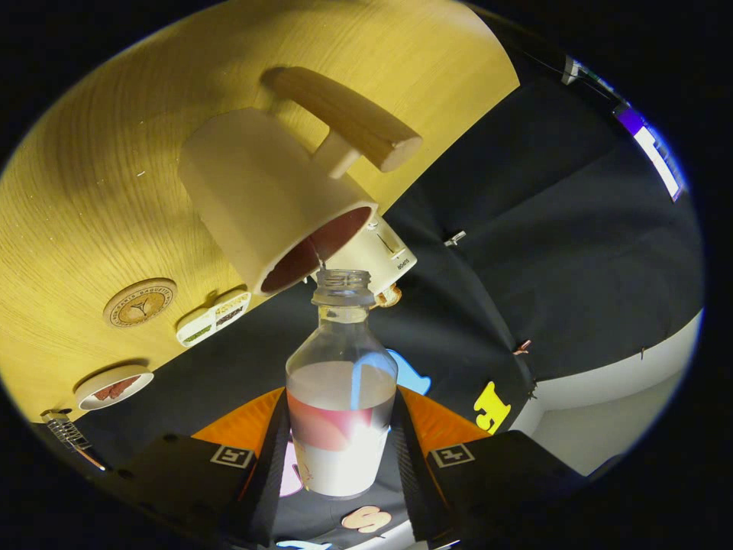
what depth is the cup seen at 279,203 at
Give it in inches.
3.5 in
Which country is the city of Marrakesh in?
Morocco
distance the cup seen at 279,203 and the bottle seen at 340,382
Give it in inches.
3.6 in
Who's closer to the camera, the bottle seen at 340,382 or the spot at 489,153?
the bottle seen at 340,382
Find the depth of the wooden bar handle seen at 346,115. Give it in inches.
3.1 in
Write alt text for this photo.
A gripper holds a clear plastic bottle by the mouth of a cream mug with a wooden handle, seen through a fisheye lens.
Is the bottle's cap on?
No, the bottle's neck is open with no cap on it.
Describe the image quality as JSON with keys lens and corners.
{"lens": "fisheye", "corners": "black"}
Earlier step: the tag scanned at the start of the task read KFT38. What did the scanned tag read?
The scanned tag read KFT38.
